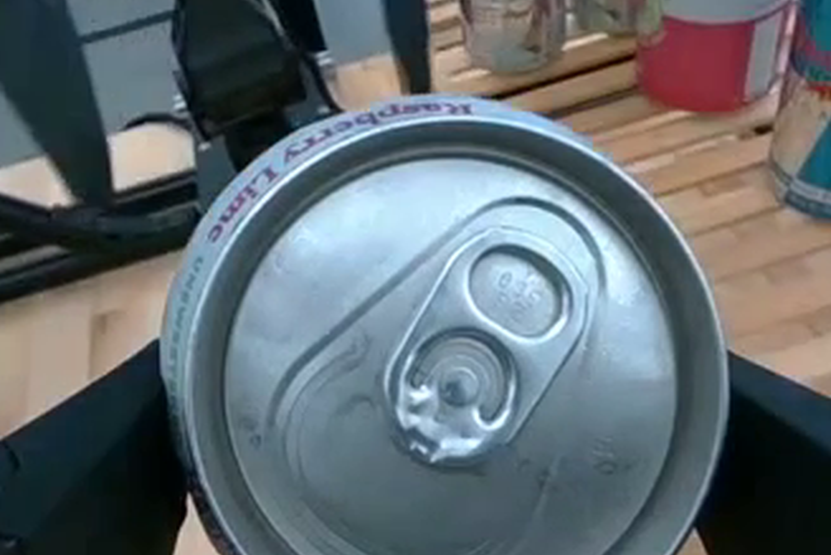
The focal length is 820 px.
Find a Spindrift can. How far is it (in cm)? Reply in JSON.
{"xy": [447, 373], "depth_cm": 8.9}
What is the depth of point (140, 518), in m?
0.08
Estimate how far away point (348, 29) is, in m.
2.47
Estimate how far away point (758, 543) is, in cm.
8.3
